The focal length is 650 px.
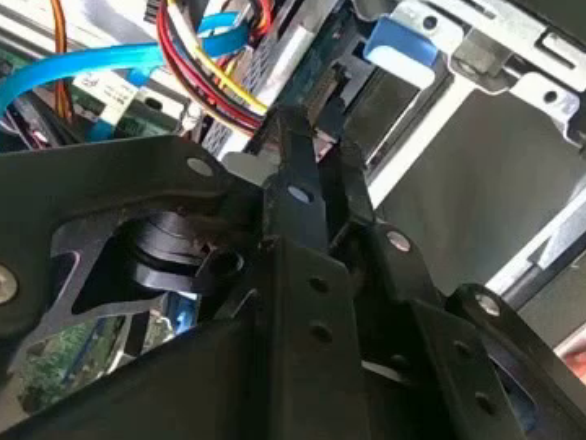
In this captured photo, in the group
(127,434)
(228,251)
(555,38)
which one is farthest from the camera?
(555,38)

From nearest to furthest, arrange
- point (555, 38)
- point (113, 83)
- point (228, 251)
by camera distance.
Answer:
1. point (228, 251)
2. point (555, 38)
3. point (113, 83)

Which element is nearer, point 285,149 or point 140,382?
point 140,382

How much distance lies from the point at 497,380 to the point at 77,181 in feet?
0.21

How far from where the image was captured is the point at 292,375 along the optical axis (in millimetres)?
73

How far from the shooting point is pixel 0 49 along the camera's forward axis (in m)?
0.30

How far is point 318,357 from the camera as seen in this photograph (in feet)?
0.25

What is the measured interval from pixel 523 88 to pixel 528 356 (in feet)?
0.23

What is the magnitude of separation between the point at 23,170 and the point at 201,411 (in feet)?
0.14

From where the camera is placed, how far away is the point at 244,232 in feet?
0.38

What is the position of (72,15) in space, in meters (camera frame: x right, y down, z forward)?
(-0.106, -0.098, 0.302)

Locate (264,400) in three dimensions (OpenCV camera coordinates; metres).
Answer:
(-0.003, 0.019, 0.070)

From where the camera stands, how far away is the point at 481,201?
0.24 metres

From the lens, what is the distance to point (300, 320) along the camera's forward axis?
8.2cm

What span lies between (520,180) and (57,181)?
6.67 inches

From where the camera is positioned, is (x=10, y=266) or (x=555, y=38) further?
(x=555, y=38)

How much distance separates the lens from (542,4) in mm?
127

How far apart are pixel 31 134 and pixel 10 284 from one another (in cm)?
20.9

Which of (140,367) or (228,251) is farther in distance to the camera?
(228,251)

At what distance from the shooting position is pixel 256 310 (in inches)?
3.46

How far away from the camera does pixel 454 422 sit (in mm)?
81

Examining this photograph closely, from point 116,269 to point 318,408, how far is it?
0.05 metres

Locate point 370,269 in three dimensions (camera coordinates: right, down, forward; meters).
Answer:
(0.014, 0.009, 0.121)
